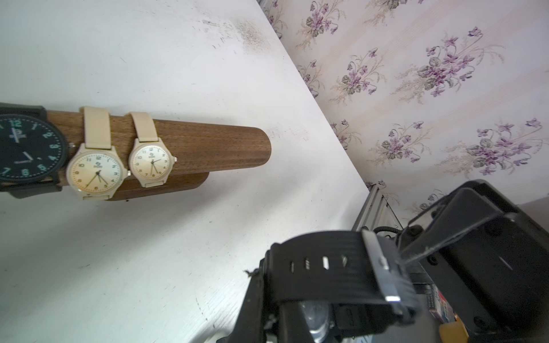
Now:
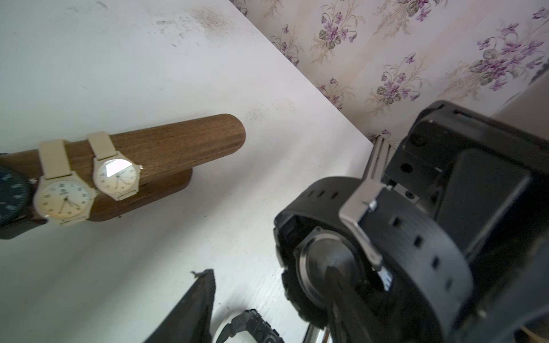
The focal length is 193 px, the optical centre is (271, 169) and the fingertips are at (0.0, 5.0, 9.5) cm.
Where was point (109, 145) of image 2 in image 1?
[152, 129]
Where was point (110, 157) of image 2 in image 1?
[151, 141]
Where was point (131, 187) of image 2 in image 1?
[161, 177]
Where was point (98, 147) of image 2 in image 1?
[141, 128]
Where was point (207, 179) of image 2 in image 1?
[218, 185]
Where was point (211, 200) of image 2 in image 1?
[219, 207]
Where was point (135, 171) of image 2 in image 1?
[169, 162]
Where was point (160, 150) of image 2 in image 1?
[195, 147]
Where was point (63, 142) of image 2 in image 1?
[108, 113]
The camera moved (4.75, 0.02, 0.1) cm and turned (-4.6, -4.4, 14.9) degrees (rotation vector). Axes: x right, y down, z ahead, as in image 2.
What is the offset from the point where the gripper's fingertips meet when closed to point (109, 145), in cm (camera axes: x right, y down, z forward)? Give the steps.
Same point in image 1: (152, 129)
Lens distortion: small
With the camera's turn undone = (152, 129) rotated by (4.6, 4.4, -14.9) degrees = (162, 144)
Disparity in x = 162 − 109 = 53 px
Pixels from centre = 162 − 271 = -109 px
Depth = (focal length × move right − pixels from centre × move ahead) / disparity = (193 × 4.75 − (-109) × 0.1) / 53 = (916.75 − (-10.9)) / 53 = 927.65 / 53 = 17.5 cm
Right of the camera ≈ -14.8 cm
Down from the camera ≈ -2.0 cm
From the fingertips = (right, down, depth) − fingertips = (-14.8, -2.0, 17.5) − (0.0, 5.0, 9.5) = (-14.8, -7.0, 8.0) cm
Between the fingers? no
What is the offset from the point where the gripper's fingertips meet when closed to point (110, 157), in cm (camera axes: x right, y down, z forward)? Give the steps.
Same point in image 1: (151, 141)
Lens distortion: small
With the camera's turn undone = (151, 141) rotated by (4.6, 4.4, -14.9) degrees = (165, 156)
Disparity in x = 165 − 110 = 55 px
Pixels from centre = 165 − 271 = -106 px
Depth = (focal length × move right − pixels from centre × move ahead) / disparity = (193 × 4.75 − (-106) × 0.1) / 55 = (916.75 − (-10.6)) / 55 = 927.35 / 55 = 16.9 cm
Right of the camera = (x − centre x) × depth / focal length = (110 − 271) × 16.9 / 193 = -14.1 cm
Down from the camera = (y − centre y) × depth / focal length = (157 − 169) × 16.9 / 193 = -1.1 cm
From the fingertips = (right, down, depth) − fingertips = (-14.1, -1.1, 16.9) − (0.0, 5.0, 9.5) = (-14.1, -6.1, 7.4) cm
Between the fingers? no
